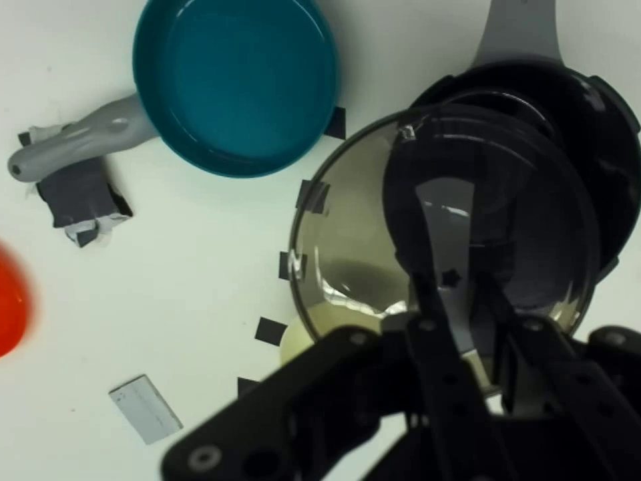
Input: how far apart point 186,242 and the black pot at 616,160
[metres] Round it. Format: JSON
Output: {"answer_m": 0.25}
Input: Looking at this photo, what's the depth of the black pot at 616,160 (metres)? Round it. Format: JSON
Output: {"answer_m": 0.19}
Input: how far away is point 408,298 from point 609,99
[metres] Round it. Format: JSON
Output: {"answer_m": 0.11}
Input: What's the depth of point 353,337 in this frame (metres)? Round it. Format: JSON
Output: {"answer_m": 0.12}
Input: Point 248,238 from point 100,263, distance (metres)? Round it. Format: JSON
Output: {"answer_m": 0.11}
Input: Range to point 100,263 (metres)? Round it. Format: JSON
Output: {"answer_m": 0.35}
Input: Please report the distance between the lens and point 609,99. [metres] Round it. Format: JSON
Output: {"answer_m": 0.18}
